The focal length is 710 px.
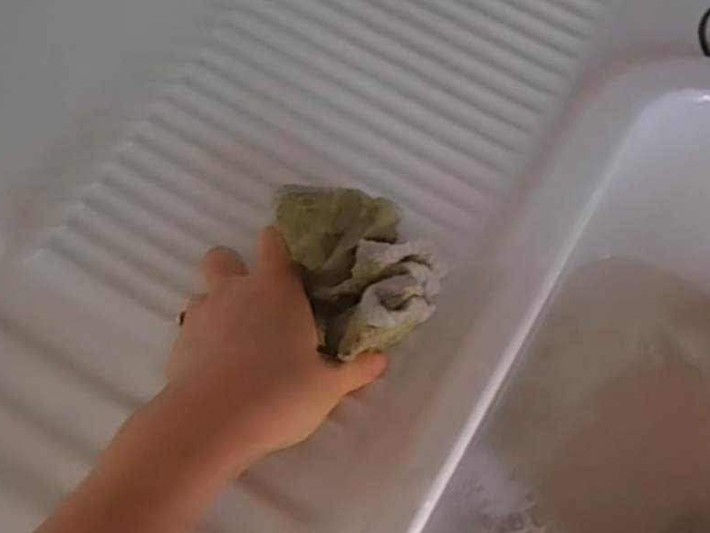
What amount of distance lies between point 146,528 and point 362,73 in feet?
0.95

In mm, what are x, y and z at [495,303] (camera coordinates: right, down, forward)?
(73, 19, 365)

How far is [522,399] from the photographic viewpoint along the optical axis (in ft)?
1.70

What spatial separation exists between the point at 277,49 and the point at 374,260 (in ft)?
0.57

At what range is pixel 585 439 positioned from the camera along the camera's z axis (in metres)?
0.51

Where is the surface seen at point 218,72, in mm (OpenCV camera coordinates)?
(-80, -114, 415)

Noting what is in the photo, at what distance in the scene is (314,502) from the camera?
1.124ft

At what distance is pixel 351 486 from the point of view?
344 millimetres

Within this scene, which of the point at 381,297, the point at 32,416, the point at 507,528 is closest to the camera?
the point at 381,297

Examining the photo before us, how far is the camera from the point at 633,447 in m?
0.51

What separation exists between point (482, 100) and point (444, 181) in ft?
0.19

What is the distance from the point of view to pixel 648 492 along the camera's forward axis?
19.66 inches

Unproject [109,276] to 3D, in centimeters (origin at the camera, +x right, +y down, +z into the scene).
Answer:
(-13.0, 0.5, 37.4)

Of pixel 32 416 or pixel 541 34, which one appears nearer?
pixel 32 416

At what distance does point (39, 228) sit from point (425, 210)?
0.21 meters

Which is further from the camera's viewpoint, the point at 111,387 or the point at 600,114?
the point at 600,114

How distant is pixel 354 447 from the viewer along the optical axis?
0.35 metres

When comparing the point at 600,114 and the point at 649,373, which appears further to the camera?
the point at 649,373

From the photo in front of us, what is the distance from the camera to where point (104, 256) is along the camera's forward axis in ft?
1.24

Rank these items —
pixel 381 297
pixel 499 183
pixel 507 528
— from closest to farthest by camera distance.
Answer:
1. pixel 381 297
2. pixel 499 183
3. pixel 507 528

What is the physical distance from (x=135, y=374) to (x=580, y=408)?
324 millimetres

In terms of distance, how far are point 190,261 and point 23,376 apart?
10.0cm

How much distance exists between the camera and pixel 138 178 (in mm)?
391
